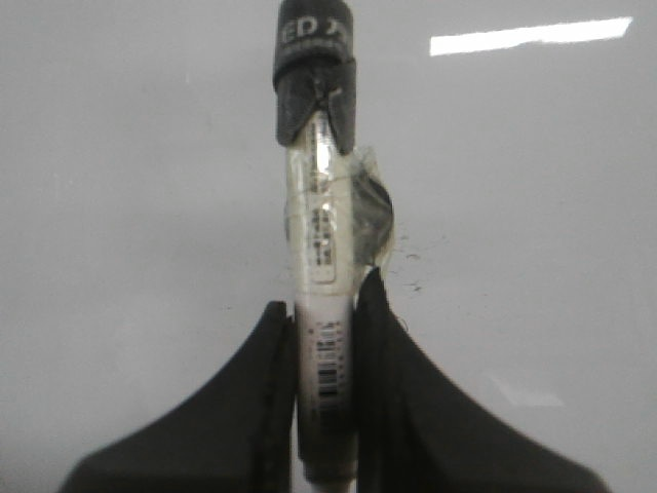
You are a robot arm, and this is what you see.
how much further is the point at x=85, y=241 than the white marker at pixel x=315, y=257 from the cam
169 mm
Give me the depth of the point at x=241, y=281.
279 mm
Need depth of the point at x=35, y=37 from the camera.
255 mm
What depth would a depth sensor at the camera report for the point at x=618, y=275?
256 mm
